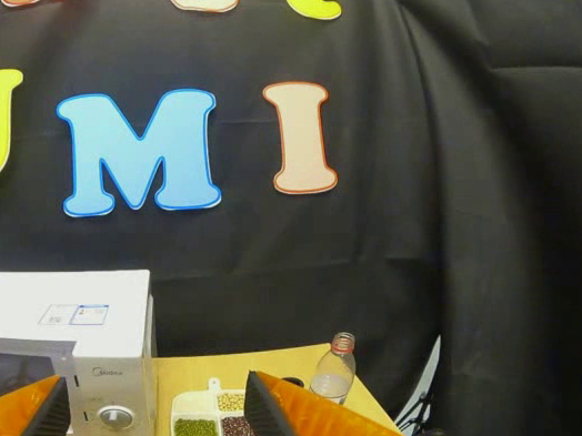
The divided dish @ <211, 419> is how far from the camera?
49.7 centimeters
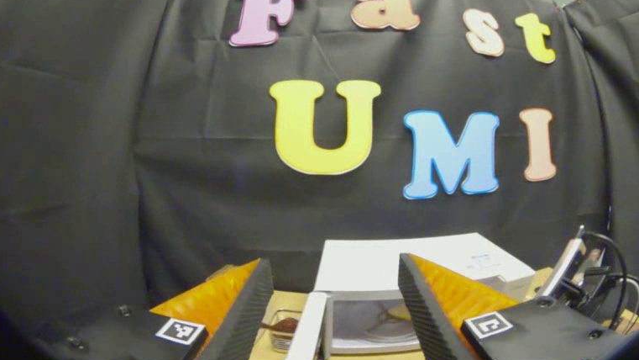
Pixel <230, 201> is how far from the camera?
82.3 centimeters
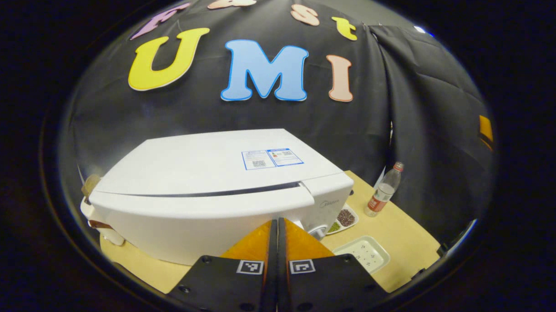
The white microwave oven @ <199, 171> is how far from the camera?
18.3 centimeters
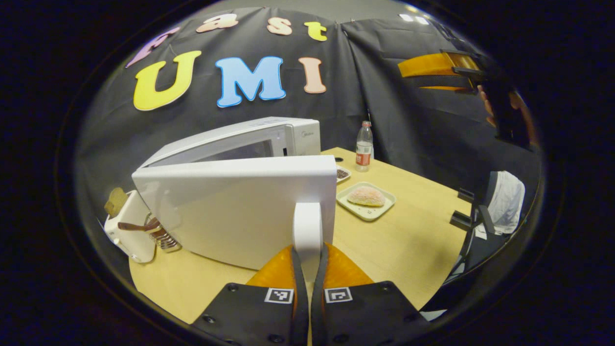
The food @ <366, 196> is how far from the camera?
44.0 centimeters
